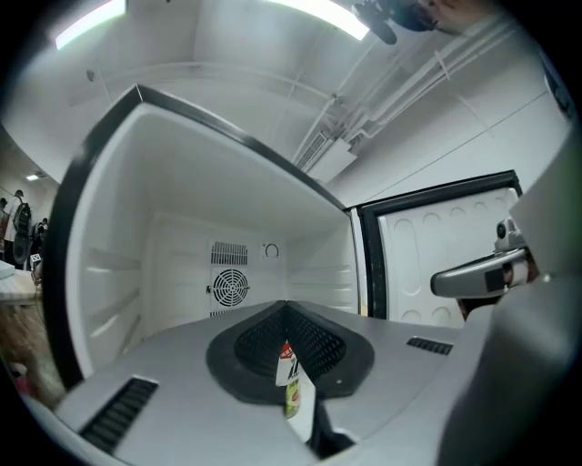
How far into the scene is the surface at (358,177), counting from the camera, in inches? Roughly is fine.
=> 92 inches.
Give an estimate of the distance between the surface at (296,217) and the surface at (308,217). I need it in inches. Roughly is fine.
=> 1 inch.
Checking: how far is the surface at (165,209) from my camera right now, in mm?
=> 192 millimeters.
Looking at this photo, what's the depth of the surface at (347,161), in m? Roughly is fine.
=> 2.22 meters.
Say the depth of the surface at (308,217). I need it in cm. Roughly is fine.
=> 28 centimeters.
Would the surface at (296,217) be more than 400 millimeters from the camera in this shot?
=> Nope.
